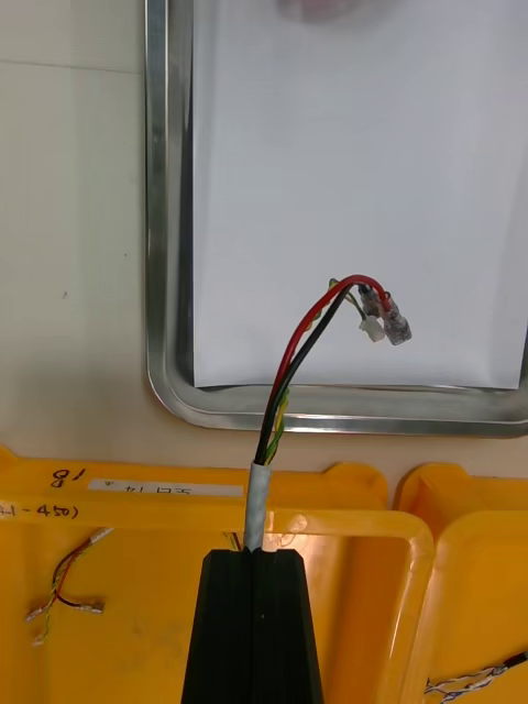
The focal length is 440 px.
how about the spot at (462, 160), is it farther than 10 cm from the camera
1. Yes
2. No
1.
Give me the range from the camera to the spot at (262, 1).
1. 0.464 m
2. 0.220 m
2.
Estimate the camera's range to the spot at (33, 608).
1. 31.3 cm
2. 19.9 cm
1.
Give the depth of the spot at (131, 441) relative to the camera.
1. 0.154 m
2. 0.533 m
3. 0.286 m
3.
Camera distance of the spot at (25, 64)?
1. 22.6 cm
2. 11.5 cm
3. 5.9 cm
1.
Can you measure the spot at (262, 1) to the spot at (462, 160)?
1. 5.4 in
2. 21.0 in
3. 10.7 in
1.
